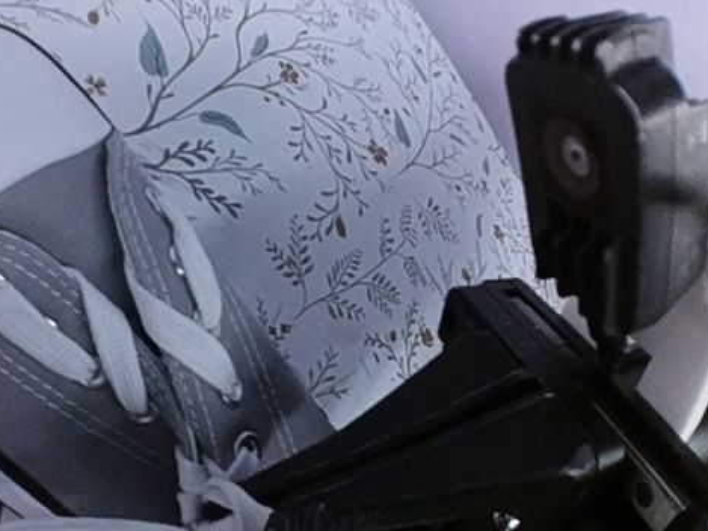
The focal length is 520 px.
depth separation point 619,297 to point 180,329	2.8cm
point 488,527 observed depth	10.5cm
measured distance point 319,302 to point 73,391	13.3cm
measured depth of point 347,144	29.1cm
farther target (point 73,391, point 319,302)	point 319,302
point 270,121 range from camera	24.4cm
point-to-point distance point 180,329–point 488,527	8.3cm
